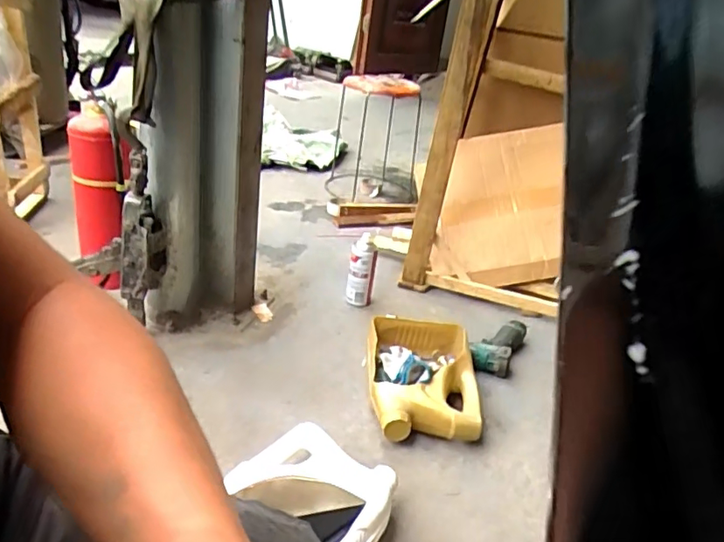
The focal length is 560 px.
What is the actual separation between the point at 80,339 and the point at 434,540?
72.9cm

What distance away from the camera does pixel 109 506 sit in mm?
235

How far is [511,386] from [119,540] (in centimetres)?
106.7

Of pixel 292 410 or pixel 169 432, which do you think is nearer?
pixel 169 432

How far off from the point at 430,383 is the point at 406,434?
0.355 ft

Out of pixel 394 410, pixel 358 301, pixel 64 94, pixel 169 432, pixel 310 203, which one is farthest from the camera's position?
pixel 64 94

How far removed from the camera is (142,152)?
1.013 metres

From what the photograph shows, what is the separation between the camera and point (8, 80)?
1.595 m

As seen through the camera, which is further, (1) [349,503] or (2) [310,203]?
(2) [310,203]

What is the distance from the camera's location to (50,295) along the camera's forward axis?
27.7 centimetres

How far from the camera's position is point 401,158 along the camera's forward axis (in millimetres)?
2517

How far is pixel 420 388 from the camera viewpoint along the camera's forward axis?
103.1 cm

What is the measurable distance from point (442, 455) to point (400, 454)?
0.074 meters

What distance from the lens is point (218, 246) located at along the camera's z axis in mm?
1252

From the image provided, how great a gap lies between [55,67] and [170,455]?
236.2 cm

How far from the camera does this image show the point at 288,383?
114.9 centimetres

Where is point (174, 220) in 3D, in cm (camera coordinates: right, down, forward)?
(-37.5, -10.1, 112.7)

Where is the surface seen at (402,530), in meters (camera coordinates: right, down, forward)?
(0.062, 0.396, 0.860)

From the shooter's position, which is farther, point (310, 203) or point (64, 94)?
point (64, 94)

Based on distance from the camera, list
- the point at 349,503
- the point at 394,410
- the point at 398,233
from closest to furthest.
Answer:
the point at 349,503
the point at 394,410
the point at 398,233

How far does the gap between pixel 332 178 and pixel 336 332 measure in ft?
3.716

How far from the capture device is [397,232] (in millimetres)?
1634

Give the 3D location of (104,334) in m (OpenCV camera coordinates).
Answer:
(-0.127, 0.031, 0.278)
